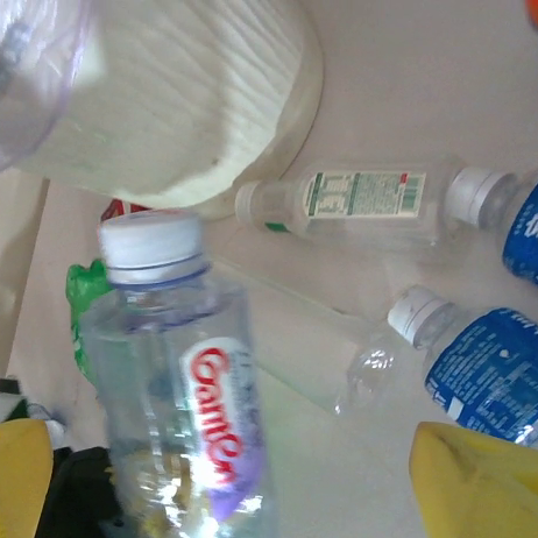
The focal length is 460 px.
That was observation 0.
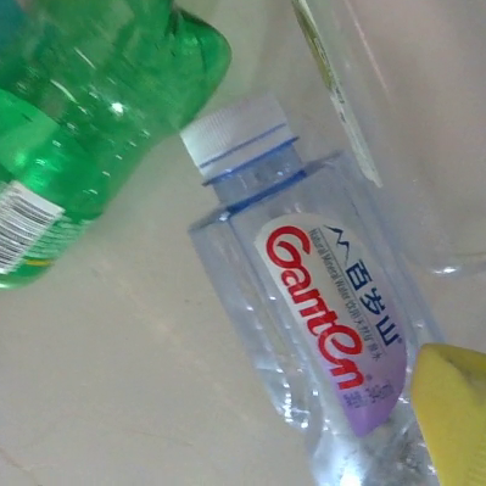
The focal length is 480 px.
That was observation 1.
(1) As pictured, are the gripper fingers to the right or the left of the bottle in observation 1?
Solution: Right.
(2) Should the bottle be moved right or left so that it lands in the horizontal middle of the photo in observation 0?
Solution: Right.
